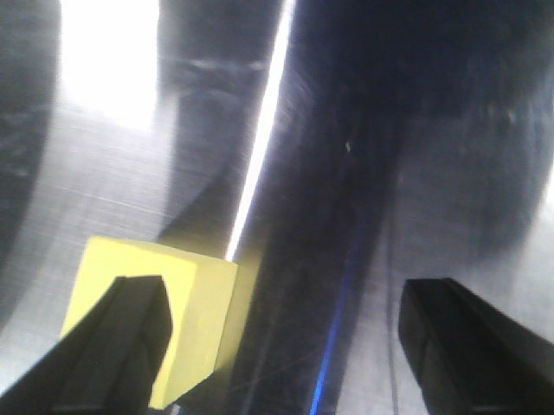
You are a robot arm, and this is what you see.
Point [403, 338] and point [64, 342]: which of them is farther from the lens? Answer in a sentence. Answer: Point [403, 338] is more distant.
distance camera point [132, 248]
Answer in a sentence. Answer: The depth is 19.7 centimetres.
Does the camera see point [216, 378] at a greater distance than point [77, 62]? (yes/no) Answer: no
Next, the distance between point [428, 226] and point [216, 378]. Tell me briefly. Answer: Looks like 14.4 centimetres.
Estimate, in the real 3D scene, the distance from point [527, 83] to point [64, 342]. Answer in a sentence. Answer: The distance is about 25.7 centimetres.
